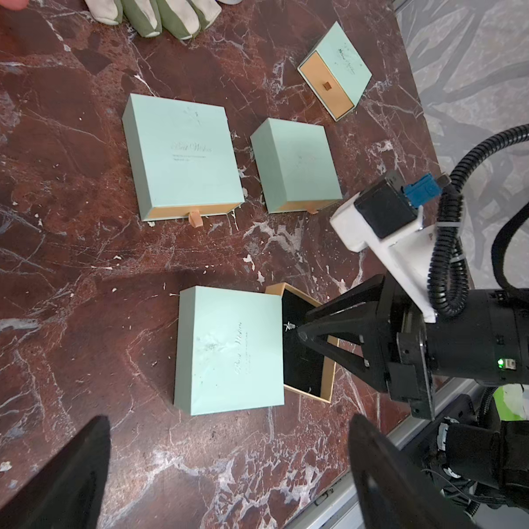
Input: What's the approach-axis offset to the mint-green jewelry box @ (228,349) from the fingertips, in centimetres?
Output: In the pointing direction, the distance still to close between the jaws and the mint-green jewelry box @ (228,349) is 12.8 cm.
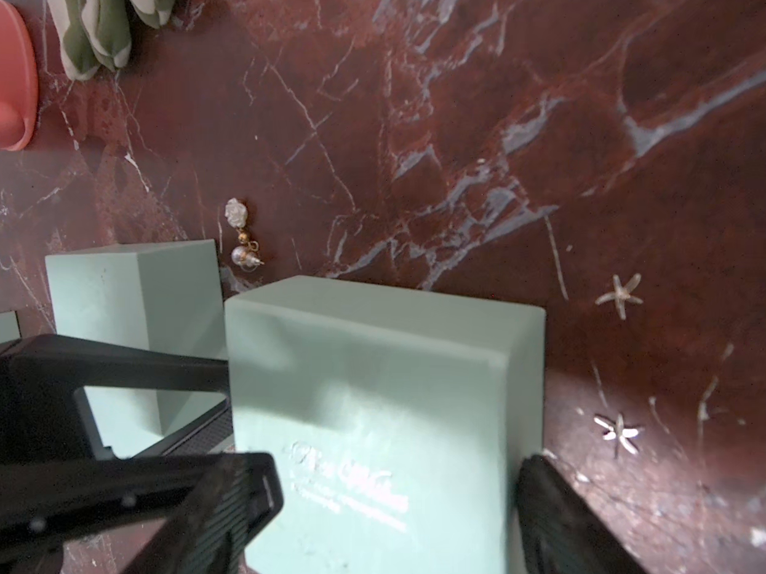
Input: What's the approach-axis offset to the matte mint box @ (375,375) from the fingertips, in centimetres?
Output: In the pointing direction, the distance still to close between the jaws and the matte mint box @ (375,375) is 1.6 cm.
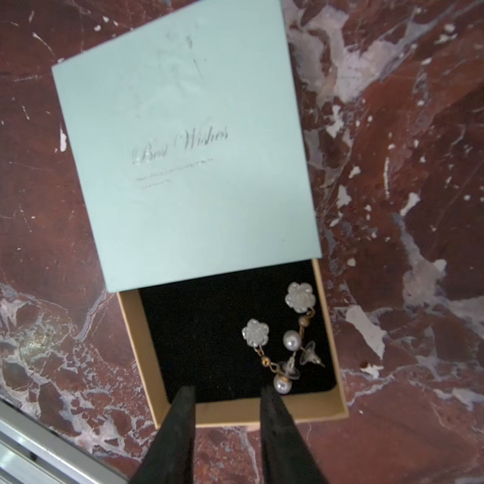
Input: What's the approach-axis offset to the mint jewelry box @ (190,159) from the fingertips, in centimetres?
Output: In the pointing direction, the distance still to close between the jaws and the mint jewelry box @ (190,159) is 4.4 cm.
